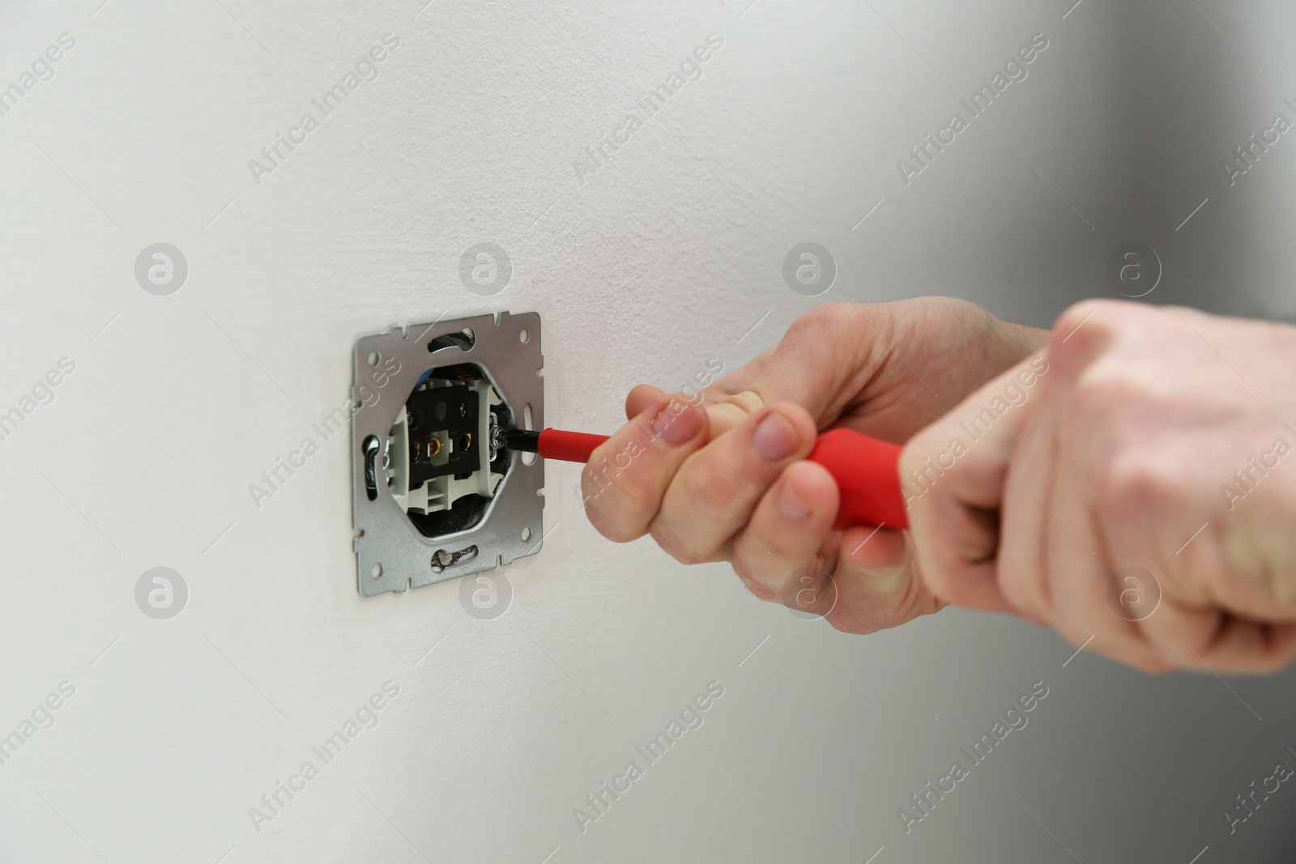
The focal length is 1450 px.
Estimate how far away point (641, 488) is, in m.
0.41
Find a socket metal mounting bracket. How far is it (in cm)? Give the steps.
Location: (377, 419)
Edges: (419, 587), (468, 317)
Span in pixels = √((468 - 419)² + (587 - 317)²) = 274 px
True span ≈ 7.9 cm
Depth = focal length × true span / span in pixels = 1450 × 7.9 / 274 = 41.8 cm
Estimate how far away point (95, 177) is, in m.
0.35
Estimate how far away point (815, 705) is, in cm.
57.4
